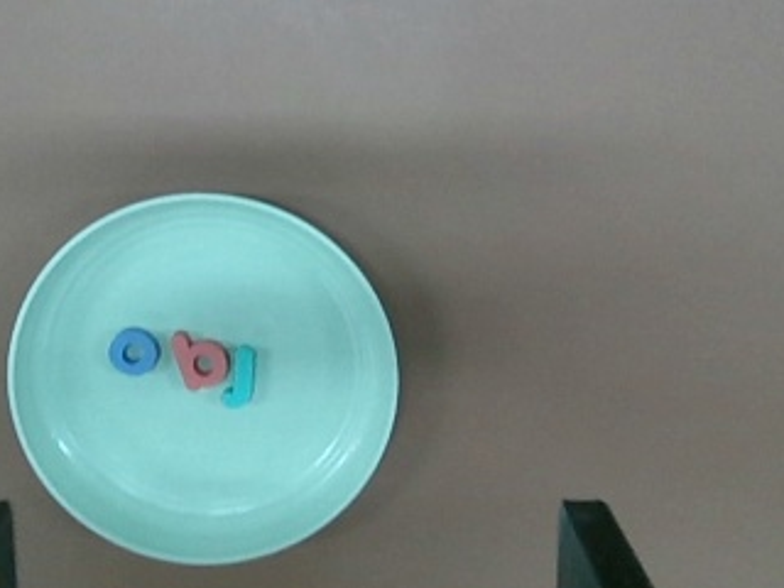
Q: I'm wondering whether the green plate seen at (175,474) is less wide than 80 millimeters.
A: No
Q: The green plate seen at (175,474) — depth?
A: 20.3 inches
